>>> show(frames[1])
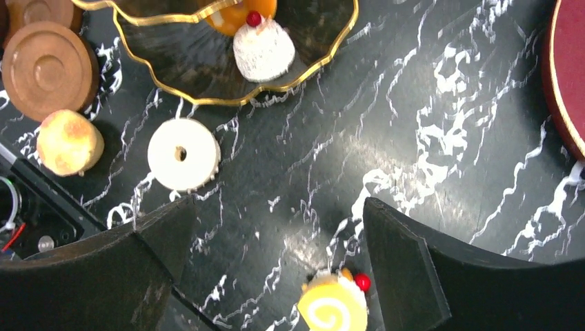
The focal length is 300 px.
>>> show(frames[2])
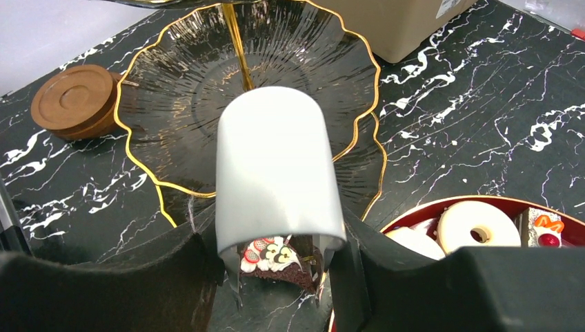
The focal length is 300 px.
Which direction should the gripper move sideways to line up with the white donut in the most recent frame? right
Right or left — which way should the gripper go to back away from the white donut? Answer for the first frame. right
